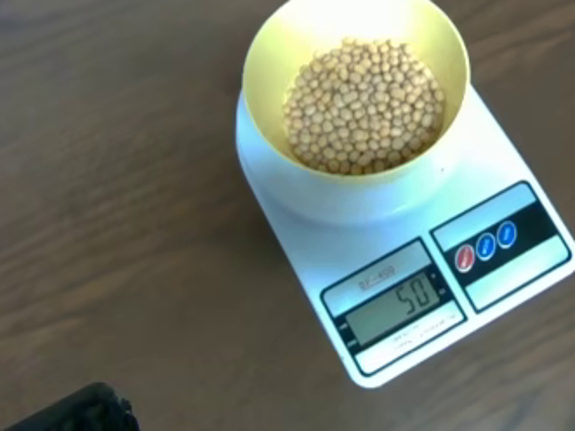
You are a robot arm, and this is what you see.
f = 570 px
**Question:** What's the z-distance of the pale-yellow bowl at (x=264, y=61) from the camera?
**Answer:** 31.9 centimetres.

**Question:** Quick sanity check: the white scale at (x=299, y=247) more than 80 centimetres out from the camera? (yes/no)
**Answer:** No.

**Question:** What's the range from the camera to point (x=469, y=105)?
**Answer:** 34.1 centimetres.

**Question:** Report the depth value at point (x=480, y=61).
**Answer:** 37.4 centimetres.

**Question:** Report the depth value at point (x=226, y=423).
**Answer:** 33.5 centimetres.

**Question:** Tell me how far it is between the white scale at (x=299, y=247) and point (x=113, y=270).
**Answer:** 12.4 centimetres.

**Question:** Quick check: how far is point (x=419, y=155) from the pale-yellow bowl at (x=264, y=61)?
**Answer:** 10.3 centimetres.

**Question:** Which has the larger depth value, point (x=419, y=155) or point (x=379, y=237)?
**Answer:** Point (x=379, y=237).

